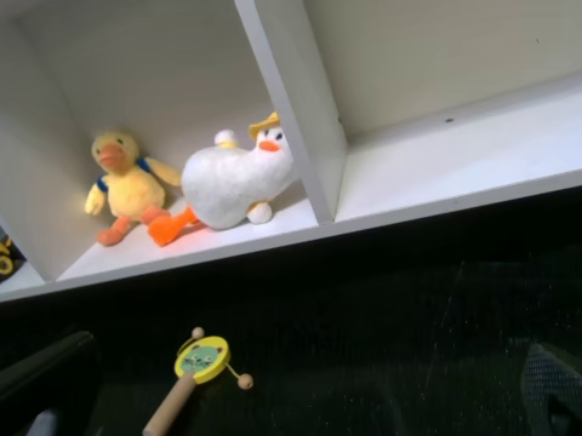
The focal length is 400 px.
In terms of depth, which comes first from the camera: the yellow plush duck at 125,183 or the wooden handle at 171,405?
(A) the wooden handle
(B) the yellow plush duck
A
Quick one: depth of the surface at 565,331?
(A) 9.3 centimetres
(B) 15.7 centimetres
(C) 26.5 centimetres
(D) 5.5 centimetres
C
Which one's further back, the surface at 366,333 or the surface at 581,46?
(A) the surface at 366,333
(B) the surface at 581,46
B
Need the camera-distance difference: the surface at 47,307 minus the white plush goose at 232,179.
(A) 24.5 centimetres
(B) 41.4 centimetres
A
